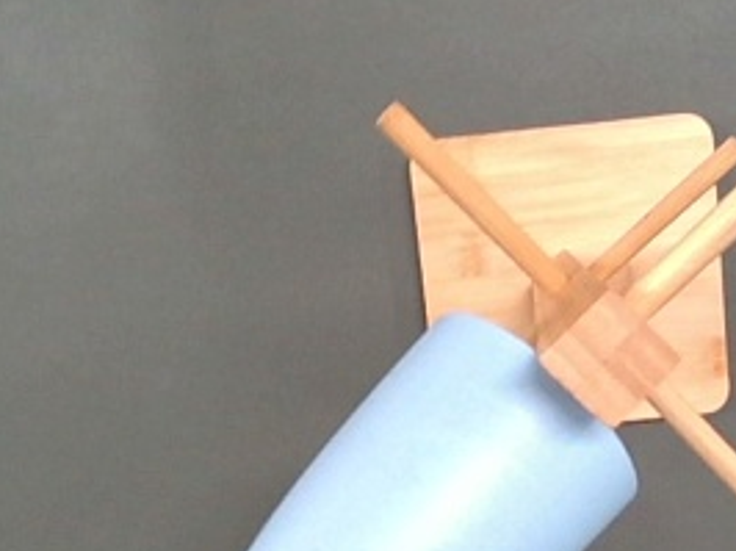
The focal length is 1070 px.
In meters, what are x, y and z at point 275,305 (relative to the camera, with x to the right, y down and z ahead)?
(-0.051, 0.018, 0.607)

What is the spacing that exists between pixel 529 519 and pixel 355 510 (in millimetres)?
45

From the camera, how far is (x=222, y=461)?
61.5cm

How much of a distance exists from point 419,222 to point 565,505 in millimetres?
326

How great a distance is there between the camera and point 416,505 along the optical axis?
0.872 ft

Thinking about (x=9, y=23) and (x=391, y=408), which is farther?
(x=9, y=23)

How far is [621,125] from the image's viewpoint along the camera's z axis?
567 mm

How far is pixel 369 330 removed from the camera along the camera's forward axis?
0.600 m

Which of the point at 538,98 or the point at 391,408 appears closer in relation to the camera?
the point at 391,408

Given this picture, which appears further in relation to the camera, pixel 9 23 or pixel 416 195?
pixel 9 23

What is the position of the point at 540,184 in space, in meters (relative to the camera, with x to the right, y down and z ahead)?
(0.092, -0.048, 0.572)

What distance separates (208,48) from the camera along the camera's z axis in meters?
0.607

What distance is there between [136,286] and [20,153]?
3.76 inches

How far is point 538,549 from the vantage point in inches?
10.59

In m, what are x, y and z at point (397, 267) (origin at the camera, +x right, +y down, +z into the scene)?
(0.017, -0.004, 0.597)

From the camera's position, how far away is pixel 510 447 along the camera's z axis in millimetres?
266

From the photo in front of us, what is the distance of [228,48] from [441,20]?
0.116m

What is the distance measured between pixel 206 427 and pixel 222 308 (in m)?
0.069

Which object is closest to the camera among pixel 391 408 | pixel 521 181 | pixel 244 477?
pixel 391 408

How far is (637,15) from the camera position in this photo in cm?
57.4

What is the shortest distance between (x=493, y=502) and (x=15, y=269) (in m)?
0.433

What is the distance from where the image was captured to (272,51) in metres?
0.602

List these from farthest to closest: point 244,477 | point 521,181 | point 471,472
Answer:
point 244,477
point 521,181
point 471,472
